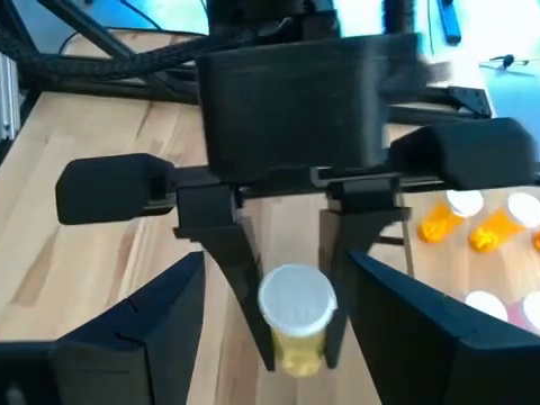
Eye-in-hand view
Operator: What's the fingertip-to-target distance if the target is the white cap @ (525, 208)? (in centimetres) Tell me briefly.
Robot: Around 25.8 centimetres, I'd say.
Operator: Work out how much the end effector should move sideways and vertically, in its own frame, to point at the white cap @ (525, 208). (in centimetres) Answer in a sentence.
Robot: It's 20.0 centimetres to the right and 4.4 centimetres down in the gripper's frame.
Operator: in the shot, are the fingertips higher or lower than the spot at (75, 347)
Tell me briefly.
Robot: The fingertips are higher in the shot.
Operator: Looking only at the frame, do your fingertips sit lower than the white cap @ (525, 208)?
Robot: Yes.
